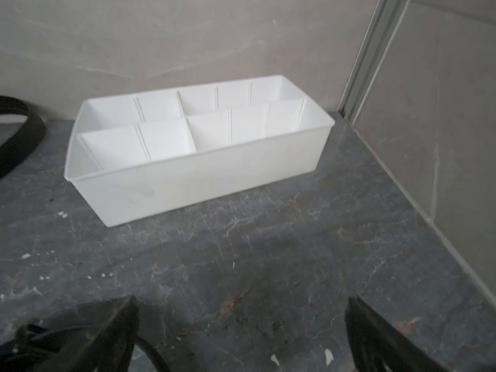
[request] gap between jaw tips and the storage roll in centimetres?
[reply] 43.0
